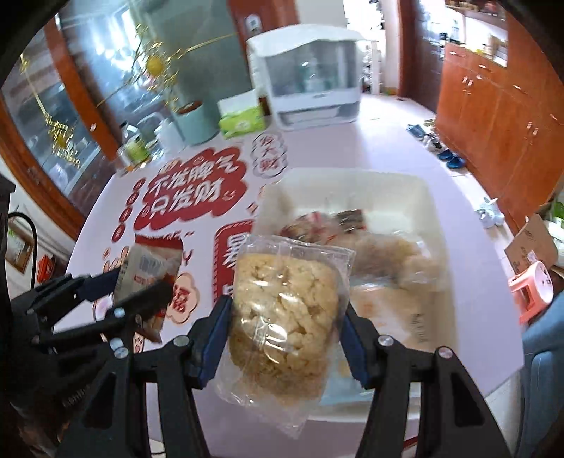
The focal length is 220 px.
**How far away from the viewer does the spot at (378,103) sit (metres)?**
2.107 m

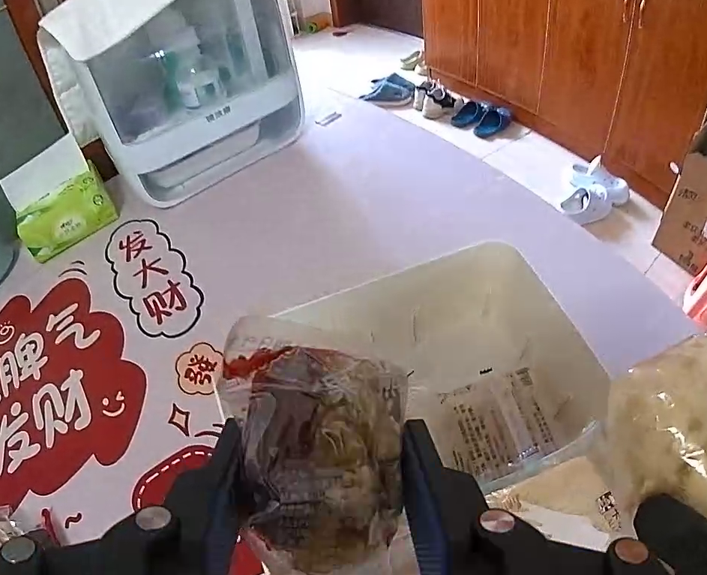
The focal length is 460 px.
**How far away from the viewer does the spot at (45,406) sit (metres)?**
0.378 m

